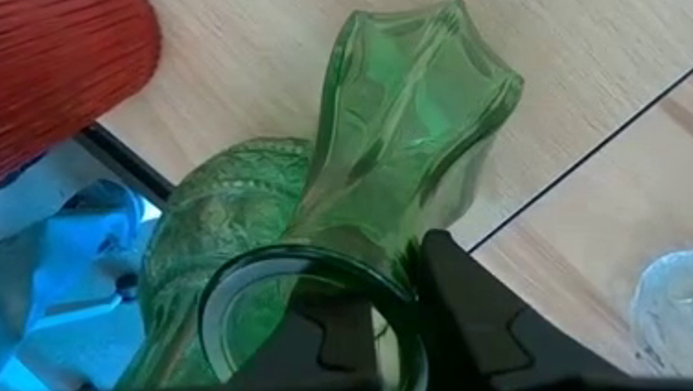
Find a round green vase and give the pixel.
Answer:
(238, 301)

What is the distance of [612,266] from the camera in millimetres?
282

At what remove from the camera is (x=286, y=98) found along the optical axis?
22.0 cm

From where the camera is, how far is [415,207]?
0.375ft

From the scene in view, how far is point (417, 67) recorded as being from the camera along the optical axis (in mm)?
143

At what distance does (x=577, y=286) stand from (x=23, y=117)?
248 millimetres

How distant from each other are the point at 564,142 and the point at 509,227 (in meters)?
0.08

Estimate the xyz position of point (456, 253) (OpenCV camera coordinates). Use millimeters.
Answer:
(17, 9, 95)

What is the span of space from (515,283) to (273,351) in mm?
247

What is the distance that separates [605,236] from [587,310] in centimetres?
4.2

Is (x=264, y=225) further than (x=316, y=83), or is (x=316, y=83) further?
(x=316, y=83)

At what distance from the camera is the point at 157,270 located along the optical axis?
6.37 inches

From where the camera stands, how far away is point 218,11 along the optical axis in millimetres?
209

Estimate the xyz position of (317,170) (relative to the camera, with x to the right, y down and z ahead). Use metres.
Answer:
(-0.006, -0.005, 0.120)

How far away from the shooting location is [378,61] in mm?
145

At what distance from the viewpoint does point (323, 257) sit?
9.2 centimetres

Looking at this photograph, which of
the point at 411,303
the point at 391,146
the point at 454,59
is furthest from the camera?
the point at 454,59

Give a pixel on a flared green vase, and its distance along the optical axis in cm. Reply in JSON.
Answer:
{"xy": [404, 135], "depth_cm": 12.7}

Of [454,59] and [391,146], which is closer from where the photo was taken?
[391,146]
